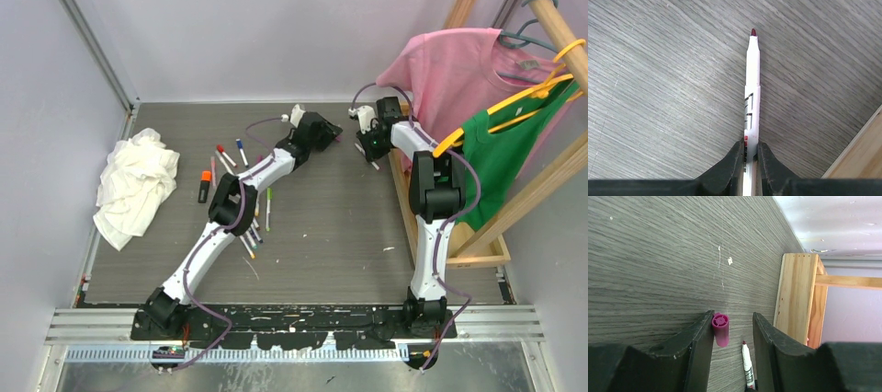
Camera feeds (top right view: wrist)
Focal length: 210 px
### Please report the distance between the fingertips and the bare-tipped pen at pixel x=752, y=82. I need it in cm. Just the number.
4.7

